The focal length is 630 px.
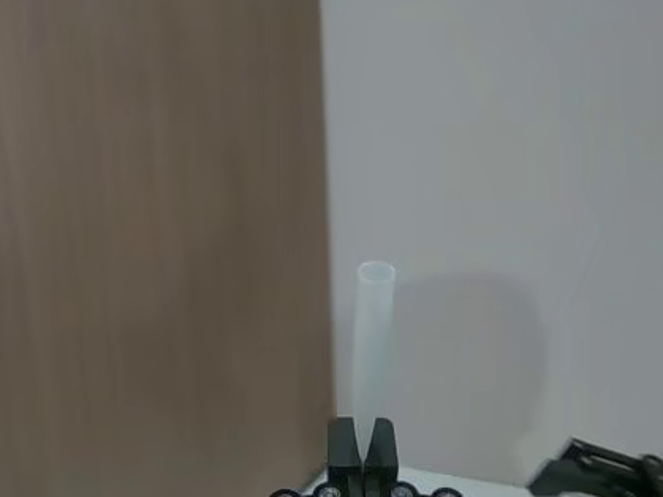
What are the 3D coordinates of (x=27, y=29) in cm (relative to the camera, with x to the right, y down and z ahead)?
(-18.4, -13.2, 38.7)

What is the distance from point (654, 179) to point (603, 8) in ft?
0.557

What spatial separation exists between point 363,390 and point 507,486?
676 millimetres

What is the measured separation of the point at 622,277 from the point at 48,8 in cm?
57.2

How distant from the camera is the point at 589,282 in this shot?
663 mm

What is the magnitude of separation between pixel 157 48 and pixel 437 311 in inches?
16.78

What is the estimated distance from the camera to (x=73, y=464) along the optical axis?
1.381ft

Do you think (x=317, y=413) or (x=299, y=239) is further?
(x=317, y=413)

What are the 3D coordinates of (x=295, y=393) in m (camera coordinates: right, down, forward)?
(-0.042, 0.170, 0.718)

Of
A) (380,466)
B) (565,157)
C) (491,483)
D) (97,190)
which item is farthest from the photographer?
(491,483)

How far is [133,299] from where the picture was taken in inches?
18.65

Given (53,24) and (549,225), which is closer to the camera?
(53,24)

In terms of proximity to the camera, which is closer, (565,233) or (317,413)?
(565,233)

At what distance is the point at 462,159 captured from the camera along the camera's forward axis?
0.690 m

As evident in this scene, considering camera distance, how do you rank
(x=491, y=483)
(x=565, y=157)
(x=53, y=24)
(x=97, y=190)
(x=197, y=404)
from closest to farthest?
(x=53, y=24)
(x=97, y=190)
(x=197, y=404)
(x=565, y=157)
(x=491, y=483)

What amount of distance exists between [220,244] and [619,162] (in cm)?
40.1

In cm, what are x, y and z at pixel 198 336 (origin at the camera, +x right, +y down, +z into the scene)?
(-11.8, 7.8, 54.9)

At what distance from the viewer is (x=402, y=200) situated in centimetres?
73.0

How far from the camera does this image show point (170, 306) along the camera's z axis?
51.2 cm

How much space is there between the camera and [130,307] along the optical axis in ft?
1.543

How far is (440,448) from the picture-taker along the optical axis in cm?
77.6

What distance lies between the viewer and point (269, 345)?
66.3cm

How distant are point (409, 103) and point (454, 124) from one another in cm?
5.7
